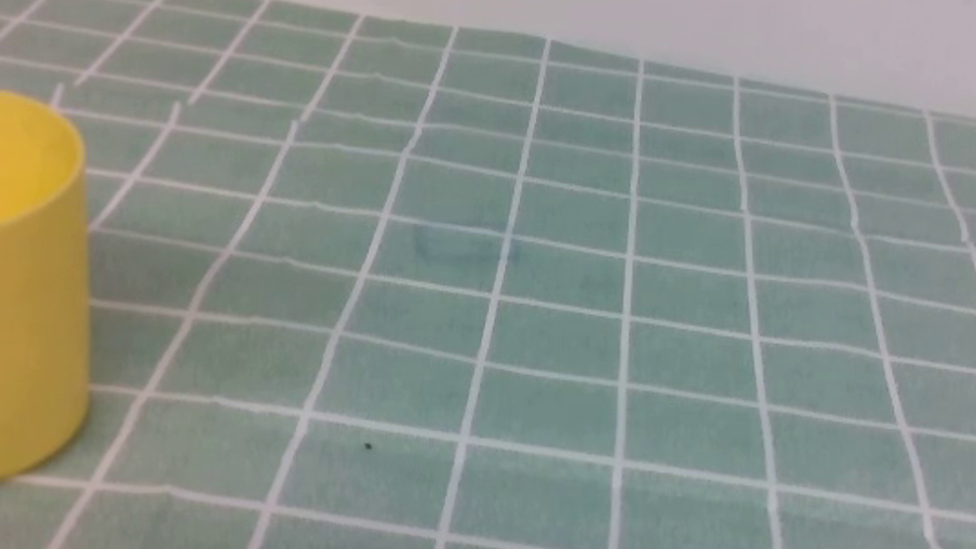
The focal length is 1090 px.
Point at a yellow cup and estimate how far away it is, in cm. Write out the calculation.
Pixel: (37, 291)
Edges: (45, 106), (45, 460)
Apparent span = 460 − 106 = 354 px
Physical span ≈ 9.5 cm
Distance = focal length × physical span / apparent span = 1090 × 9.5 / 354 = 29.3 cm
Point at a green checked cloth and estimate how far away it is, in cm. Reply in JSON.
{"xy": [600, 400], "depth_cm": 36.4}
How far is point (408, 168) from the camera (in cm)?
46.1
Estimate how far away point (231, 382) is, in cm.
34.4
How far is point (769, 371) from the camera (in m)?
0.39
